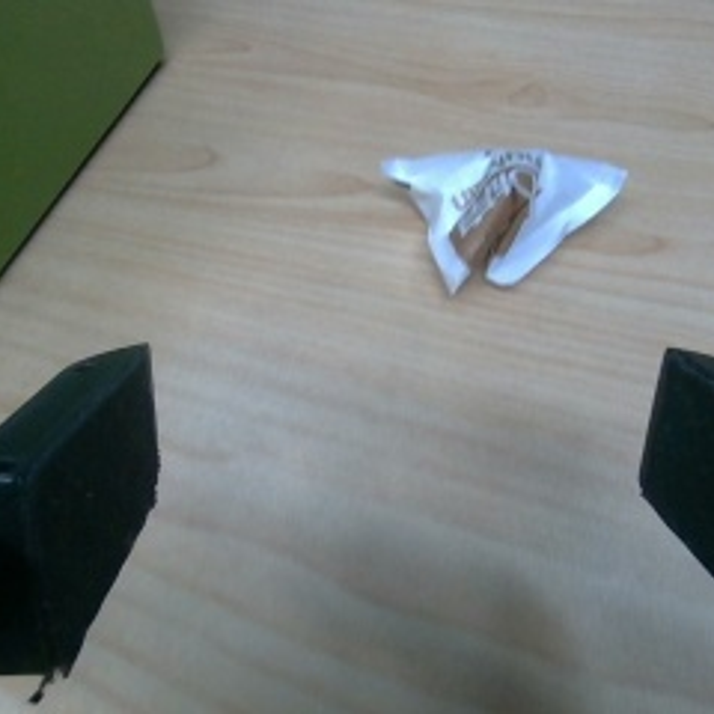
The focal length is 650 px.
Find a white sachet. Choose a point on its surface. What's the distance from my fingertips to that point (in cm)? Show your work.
Where the fingertips would meet: at (386, 394), depth ≈ 11.2 cm
White sachet: at (504, 200), depth ≈ 15.4 cm
Ahead = object depth − fingertip depth = 15.4 − 11.2 = 4.2 cm
Right of the fingertips ≈ 3.1 cm
Down from the fingertips ≈ -4.4 cm
Total distance = √(ahead² + right² + down²) = √(4.2² + 3.1² + (-4.4)²) = 6.8 cm
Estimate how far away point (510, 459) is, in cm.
14.0
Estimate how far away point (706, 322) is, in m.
0.16
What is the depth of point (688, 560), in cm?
12.6
